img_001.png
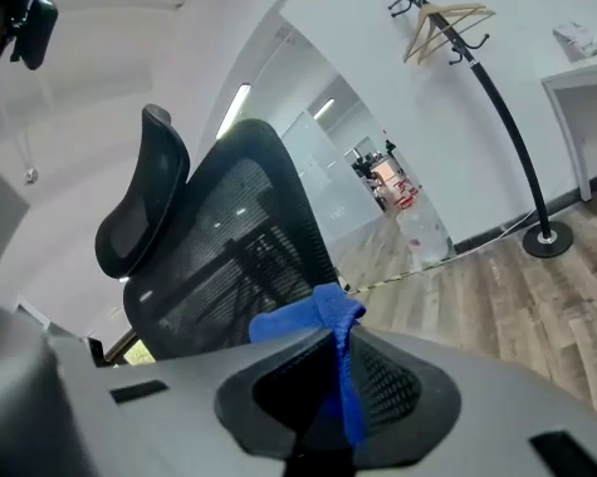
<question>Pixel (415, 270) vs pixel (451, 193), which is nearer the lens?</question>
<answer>pixel (451, 193)</answer>
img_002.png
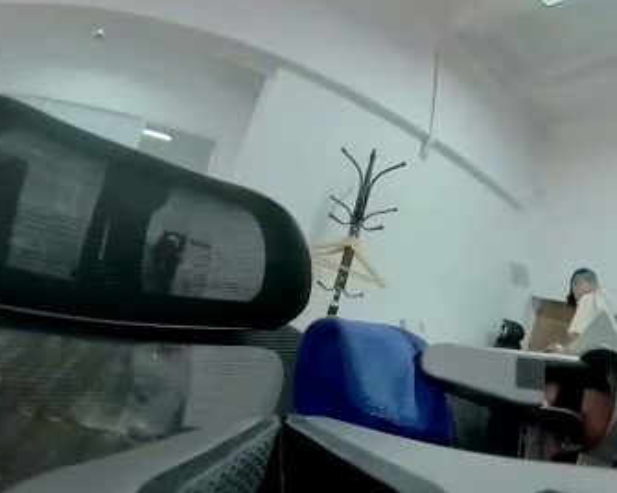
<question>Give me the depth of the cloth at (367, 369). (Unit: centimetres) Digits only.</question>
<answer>14.1</answer>
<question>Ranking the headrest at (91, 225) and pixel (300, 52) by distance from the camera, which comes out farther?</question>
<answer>pixel (300, 52)</answer>
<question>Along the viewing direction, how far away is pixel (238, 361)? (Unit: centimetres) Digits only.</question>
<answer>29.2</answer>
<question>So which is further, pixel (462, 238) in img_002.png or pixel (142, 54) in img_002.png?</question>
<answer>pixel (142, 54) in img_002.png</answer>
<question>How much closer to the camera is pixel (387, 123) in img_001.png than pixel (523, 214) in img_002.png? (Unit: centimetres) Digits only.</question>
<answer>133.6</answer>
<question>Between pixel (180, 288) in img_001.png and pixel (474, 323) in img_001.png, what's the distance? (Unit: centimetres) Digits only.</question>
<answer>110.2</answer>
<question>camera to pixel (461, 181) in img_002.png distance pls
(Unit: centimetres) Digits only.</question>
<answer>190.8</answer>
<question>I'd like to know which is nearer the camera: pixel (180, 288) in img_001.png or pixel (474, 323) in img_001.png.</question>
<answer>pixel (180, 288) in img_001.png</answer>
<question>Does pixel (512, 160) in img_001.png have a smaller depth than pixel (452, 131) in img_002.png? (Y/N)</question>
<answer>Y</answer>
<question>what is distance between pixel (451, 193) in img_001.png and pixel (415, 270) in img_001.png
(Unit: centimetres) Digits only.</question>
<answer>67.5</answer>
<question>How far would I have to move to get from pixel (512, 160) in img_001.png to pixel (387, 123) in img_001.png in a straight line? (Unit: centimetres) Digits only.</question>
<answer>74.3</answer>
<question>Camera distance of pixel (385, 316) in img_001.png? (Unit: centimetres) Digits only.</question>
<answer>115.0</answer>
